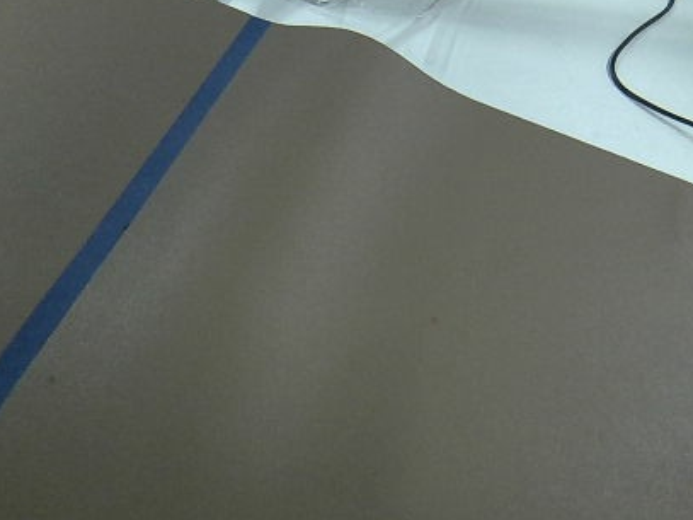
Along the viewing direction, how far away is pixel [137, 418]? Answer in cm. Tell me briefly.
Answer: From the lens, pixel [137, 418] is about 25 cm away.
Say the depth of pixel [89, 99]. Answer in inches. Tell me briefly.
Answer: Pixel [89, 99] has a depth from the camera of 13 in.
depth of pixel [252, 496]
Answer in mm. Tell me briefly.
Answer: Looking through the camera, pixel [252, 496] is about 242 mm away.
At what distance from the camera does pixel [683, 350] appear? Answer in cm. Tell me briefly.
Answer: The distance from the camera to pixel [683, 350] is 29 cm.
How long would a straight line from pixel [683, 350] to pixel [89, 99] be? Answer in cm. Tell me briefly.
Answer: The vector from pixel [683, 350] to pixel [89, 99] has a length of 25 cm.
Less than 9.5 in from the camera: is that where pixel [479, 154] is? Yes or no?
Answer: no
